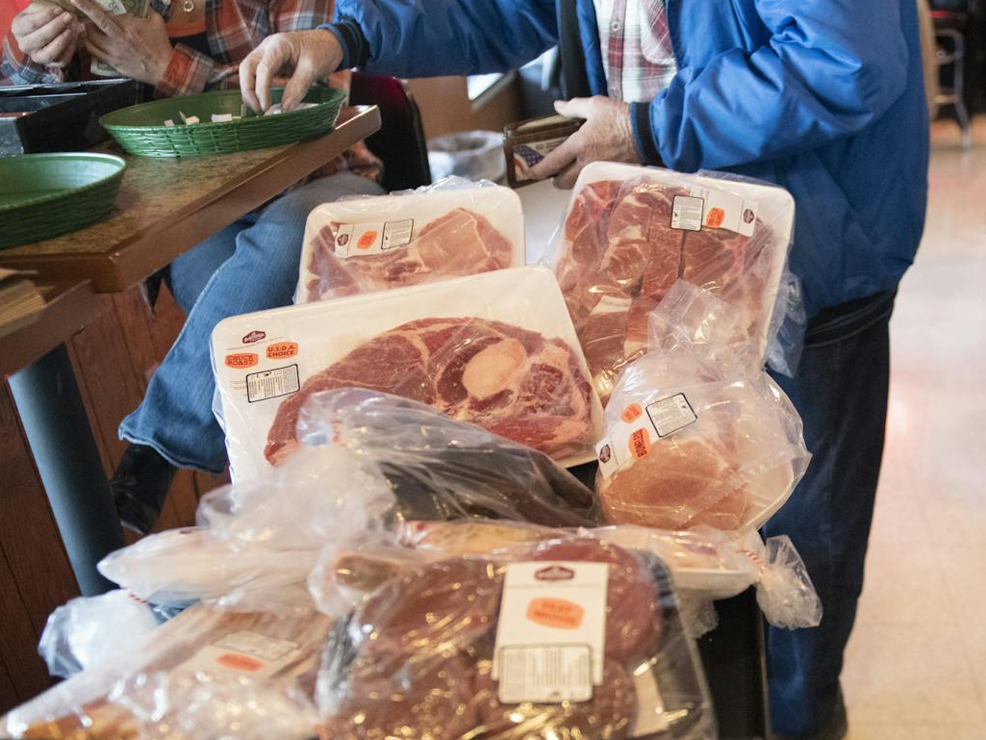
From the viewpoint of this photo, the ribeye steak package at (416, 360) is 48.2 inches away.
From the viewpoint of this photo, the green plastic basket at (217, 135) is 57.1 inches away.
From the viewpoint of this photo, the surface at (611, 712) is 35.2 inches away.
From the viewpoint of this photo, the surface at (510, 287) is 50.1 inches away.
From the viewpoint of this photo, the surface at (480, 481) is 42.4 inches away.
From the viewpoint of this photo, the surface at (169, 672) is 36.8 inches away.
